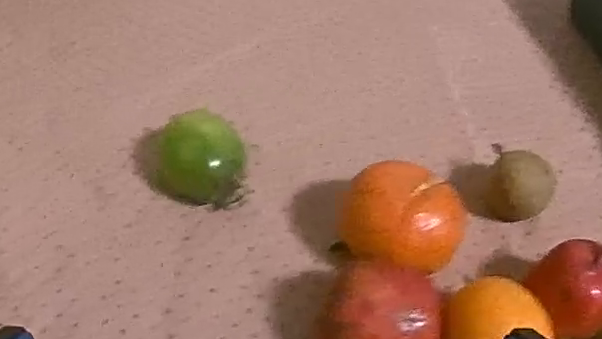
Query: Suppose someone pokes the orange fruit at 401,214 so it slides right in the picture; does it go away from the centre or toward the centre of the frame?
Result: away from the centre
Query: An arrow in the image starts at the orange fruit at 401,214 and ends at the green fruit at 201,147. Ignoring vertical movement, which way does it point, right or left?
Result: left
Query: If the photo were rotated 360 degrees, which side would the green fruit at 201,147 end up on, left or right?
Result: left
